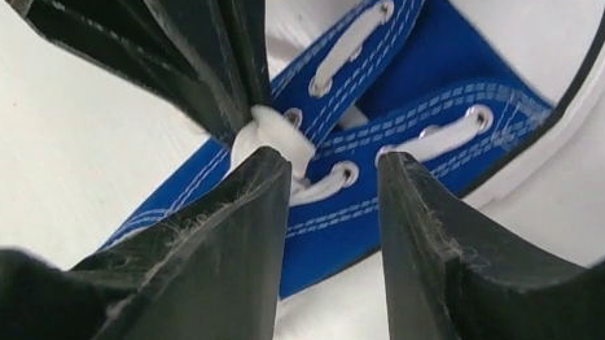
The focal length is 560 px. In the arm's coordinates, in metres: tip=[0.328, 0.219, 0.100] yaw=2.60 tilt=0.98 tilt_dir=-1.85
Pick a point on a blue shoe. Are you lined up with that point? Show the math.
Blue shoe: at (415, 87)
Going straight down, the gripper lands at: (377, 156)
Error right in the picture ≈ 0.012 m
Error up in the picture ≈ 0.022 m
Picture right, in the arm's axes = (cos(yaw), sin(yaw)) = (cos(2.60), sin(2.60)) = (-0.857, 0.516)
Picture up, in the arm's axes = (-sin(yaw), cos(yaw)) = (-0.516, -0.857)
Move = error right * picture right + error up * picture up = 0.012 * (-0.857, 0.516) + 0.022 * (-0.516, -0.857) = (-0.022, -0.013) m
New position = tip + move = (0.328, 0.219) + (-0.022, -0.013) = (0.306, 0.206) m
Distance to move = sqrt((-0.022)^2 + (-0.013)^2) = 0.026 m
Lined up (within 0.02 m)? 0.026 >= 0.02, so no
